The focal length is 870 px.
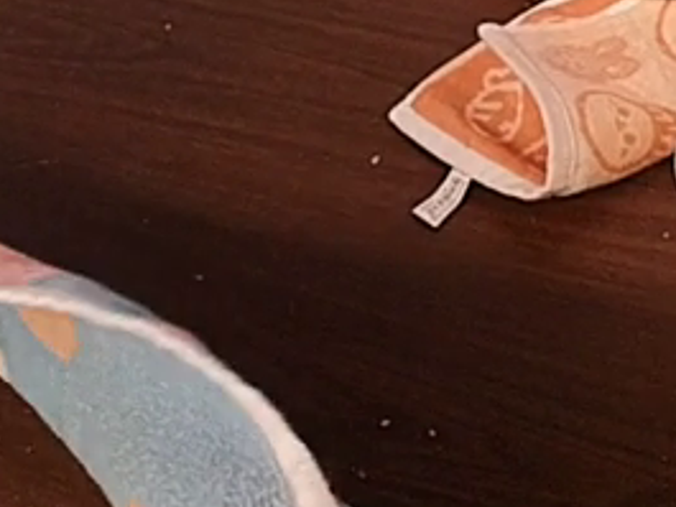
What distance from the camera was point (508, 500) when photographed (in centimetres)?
34.9

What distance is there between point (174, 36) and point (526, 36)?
0.239 metres

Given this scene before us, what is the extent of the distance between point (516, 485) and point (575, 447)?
3.0 cm

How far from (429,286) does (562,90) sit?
115 millimetres

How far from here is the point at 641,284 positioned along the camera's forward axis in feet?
1.279

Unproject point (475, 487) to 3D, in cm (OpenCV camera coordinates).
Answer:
(5.8, 10.0, 35.6)

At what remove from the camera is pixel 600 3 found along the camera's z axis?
472 millimetres

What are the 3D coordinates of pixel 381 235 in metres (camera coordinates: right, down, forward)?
(0.022, -0.009, 0.439)

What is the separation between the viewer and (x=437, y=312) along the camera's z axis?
16.00 inches

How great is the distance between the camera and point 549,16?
480 millimetres

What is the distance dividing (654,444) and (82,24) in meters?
0.475

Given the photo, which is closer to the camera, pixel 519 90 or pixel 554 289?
pixel 554 289

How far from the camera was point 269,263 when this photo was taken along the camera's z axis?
443 mm

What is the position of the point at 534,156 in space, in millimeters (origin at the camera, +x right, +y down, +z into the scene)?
(102, -50, 440)

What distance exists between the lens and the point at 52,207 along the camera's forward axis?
0.499 meters

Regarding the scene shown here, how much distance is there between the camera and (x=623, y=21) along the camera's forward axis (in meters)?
0.459

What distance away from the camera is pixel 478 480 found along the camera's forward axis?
35.8cm

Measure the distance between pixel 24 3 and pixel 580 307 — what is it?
48.5 cm

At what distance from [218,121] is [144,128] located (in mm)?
49
